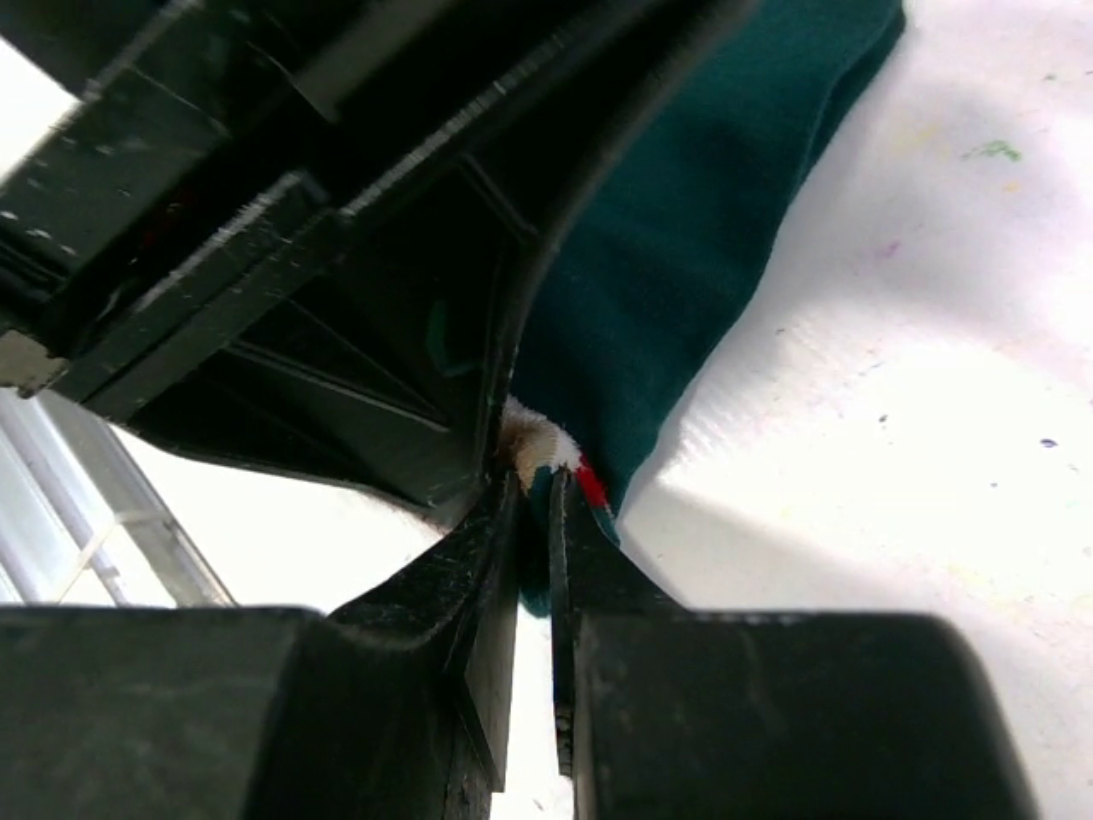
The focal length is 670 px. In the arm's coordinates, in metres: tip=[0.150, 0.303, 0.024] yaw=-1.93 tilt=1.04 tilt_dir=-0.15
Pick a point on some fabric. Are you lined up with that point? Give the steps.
Fabric: at (658, 269)
Spot straight below the gripper: (565, 490)
Offset right in the image: about 0.025 m
Offset up in the image: about 0.052 m
Image right, in the arm's axes = (cos(yaw), sin(yaw)) = (cos(-1.93), sin(-1.93)) = (-0.352, -0.936)
Image up, in the arm's axes = (-sin(yaw), cos(yaw)) = (0.936, -0.352)
Move = offset right * image right + offset up * image up = 0.025 * (-0.352, -0.936) + 0.052 * (0.936, -0.352) = (0.040, -0.042) m
New position = tip + move = (0.150, 0.303) + (0.040, -0.042) = (0.190, 0.261) m
Distance to move = sqrt(0.040^2 + (-0.042)^2) = 0.058 m
Lined up (within 0.02 m)? 0.058 >= 0.02, so no
